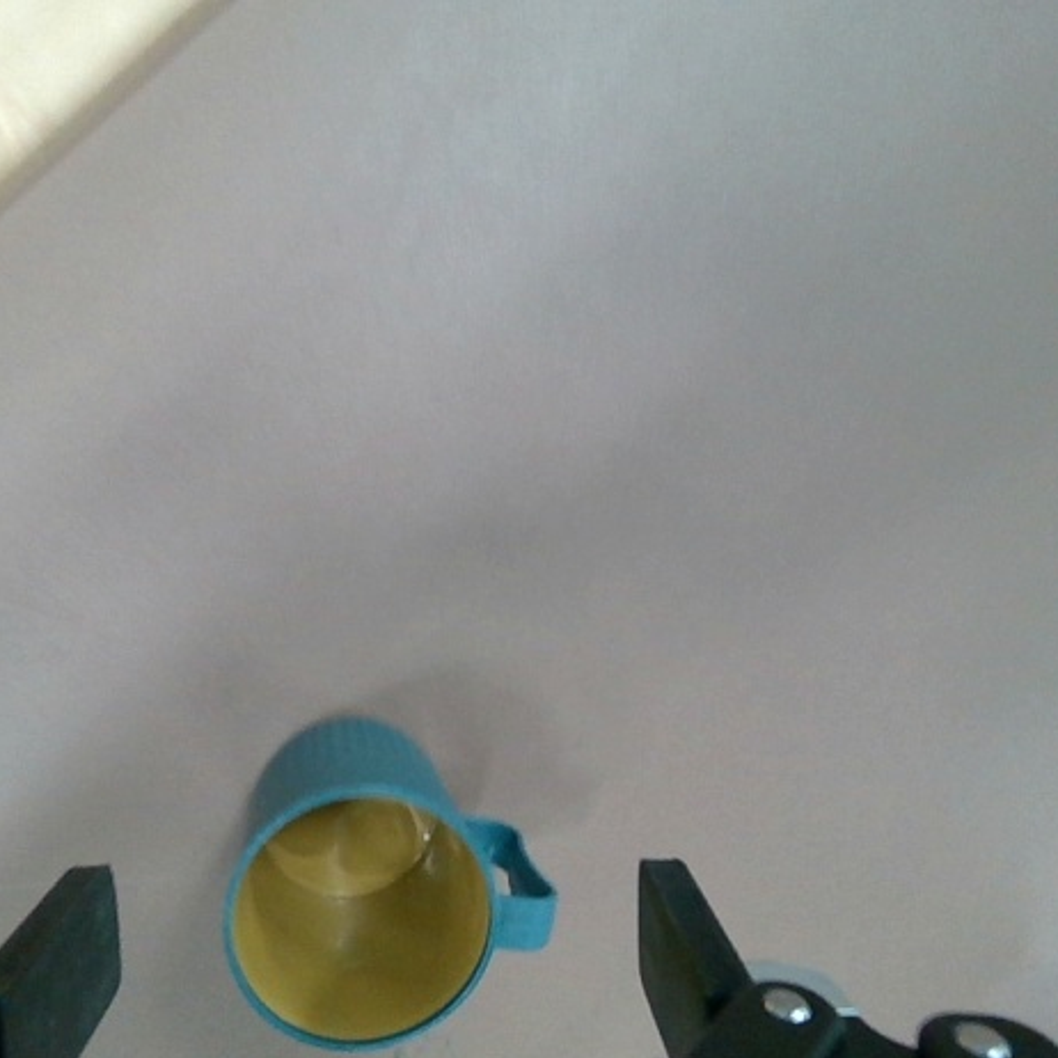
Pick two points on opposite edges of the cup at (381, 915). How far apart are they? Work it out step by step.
Physical size ≈ 11.0 cm
Endpoints: (271, 761), (450, 1010)
Size in pixels = √((450 − 271)² + (1010 − 761)²) = 307 px
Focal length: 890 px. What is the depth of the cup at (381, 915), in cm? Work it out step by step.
Distance from the camera = focal length × physical size ÷ size in pixels = 890 × 11.0 ÷ 307 = 31.9 cm
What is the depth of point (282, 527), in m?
0.35
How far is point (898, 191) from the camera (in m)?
0.37
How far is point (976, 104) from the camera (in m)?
0.37
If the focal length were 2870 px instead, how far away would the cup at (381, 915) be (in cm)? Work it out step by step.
Distance from the camera = focal length × physical size ÷ size in pixels = 2870 × 11.0 ÷ 307 = 102.8 cm
